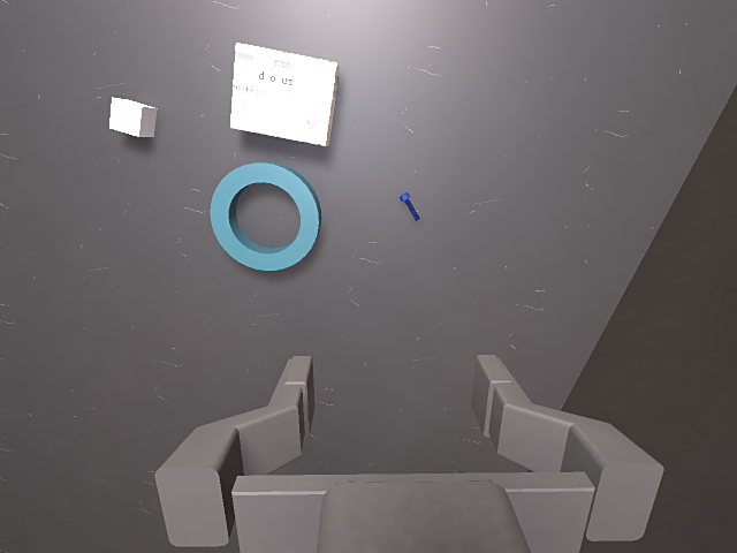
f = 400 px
pixel (489, 50) sideways correction ... Right by 4.4 in
forward distance from the fingertips along the approach axis to pixel (147, 156) ... 12.2 in
sideways alignment to the roll of tape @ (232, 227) ... Left by 6.0 in
fingertips → the bolt ... 11.8 in
fingertips → the box @ (283, 95) ... 12.3 in
the cube @ (133, 118) L/R of the fingertips ... Left
